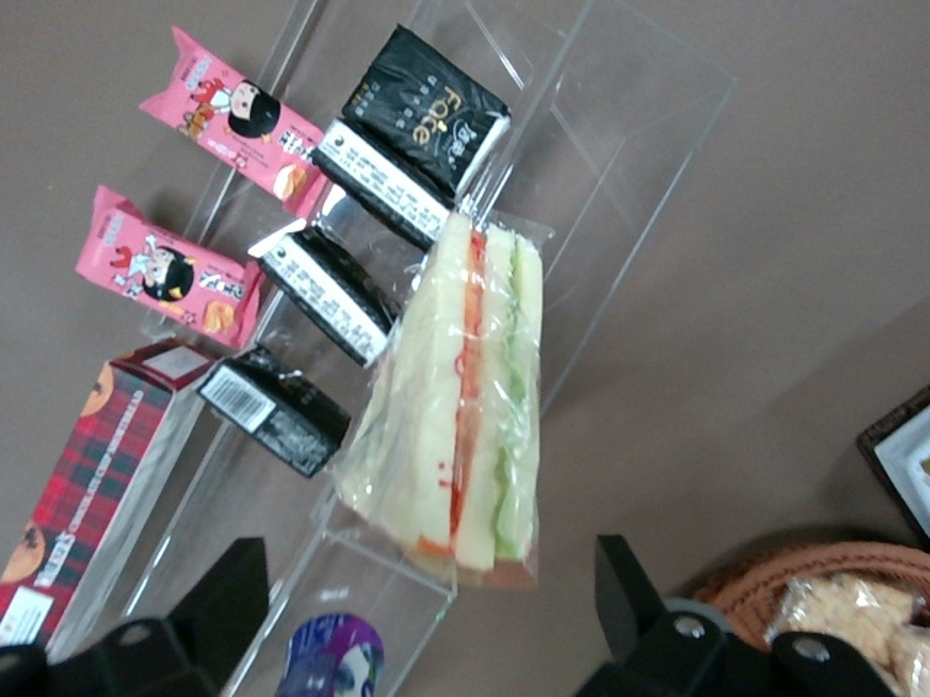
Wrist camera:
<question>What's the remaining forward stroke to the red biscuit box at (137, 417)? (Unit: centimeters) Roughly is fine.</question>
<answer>15</answer>
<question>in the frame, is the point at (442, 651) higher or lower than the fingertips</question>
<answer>lower</answer>
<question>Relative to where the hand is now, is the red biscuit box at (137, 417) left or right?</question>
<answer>left</answer>
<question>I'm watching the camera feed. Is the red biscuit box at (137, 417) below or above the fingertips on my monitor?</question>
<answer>above</answer>
